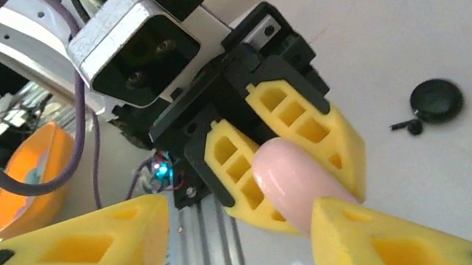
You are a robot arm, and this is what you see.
For a person standing where the camera is and facing the same way, which hand, left or right, is nearer to the black disc @ <437, 100>?
a: left
b: right
Answer: b
If the camera moved only as far as the black disc @ <437, 100> is away, would it still fall short of the pink earbud @ <291, 179>?
a: no
b: yes
Answer: a
In an upside-down mirrored copy of this picture, flipped only top to bottom, which half holds the black disc @ <437, 100>: left or right?
a: right
b: left
Answer: a
In standard image coordinates, where y grows downward, which of the pink earbud @ <291, 179> or the black disc @ <437, 100> has the smaller y value?
a: the black disc
b: the pink earbud
Answer: a
